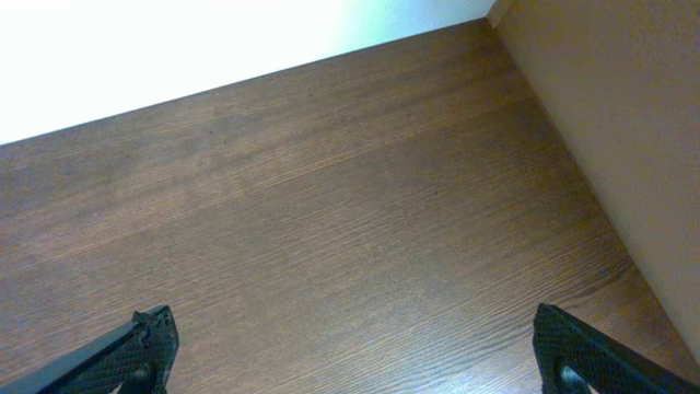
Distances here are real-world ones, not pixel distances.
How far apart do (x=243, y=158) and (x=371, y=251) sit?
190 millimetres

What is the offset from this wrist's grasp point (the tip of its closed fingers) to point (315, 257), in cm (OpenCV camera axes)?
(-3.5, 3.6, 30.9)

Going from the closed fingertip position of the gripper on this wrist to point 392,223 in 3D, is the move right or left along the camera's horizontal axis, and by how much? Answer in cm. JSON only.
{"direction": "right", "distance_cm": 5.5}

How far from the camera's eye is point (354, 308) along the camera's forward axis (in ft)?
1.283

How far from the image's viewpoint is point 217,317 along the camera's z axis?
371 millimetres

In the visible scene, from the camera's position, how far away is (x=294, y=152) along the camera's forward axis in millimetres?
441

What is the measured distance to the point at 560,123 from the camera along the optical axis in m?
0.501

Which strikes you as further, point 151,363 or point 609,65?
point 609,65

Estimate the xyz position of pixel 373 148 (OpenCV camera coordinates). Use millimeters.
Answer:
(34, -61, 457)

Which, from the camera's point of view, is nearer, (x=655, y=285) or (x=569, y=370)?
(x=569, y=370)

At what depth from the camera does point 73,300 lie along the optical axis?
1.177 ft

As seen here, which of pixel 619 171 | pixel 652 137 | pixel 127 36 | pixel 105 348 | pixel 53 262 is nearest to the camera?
pixel 105 348

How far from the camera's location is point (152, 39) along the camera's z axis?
35.2cm

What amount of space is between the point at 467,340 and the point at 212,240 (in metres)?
0.306

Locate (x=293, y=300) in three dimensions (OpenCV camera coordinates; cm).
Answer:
(-5.8, 11.4, 38.6)

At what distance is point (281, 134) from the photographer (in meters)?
0.446

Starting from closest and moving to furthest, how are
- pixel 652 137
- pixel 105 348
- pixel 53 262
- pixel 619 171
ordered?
pixel 105 348, pixel 53 262, pixel 652 137, pixel 619 171

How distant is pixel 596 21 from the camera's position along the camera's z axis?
16.26 inches

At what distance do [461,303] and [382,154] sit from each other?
0.202 m

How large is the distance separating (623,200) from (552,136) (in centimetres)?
12.2

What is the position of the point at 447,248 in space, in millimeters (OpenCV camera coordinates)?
(121, 64, 426)

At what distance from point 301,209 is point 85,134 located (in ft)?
0.882

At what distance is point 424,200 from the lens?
1.452 feet

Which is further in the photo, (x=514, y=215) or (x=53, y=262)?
(x=514, y=215)

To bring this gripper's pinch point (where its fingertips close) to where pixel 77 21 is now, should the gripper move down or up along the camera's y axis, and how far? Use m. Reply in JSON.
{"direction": "up", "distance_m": 0.186}

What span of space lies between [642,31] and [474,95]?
0.620ft

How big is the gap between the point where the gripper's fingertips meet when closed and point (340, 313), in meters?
0.308
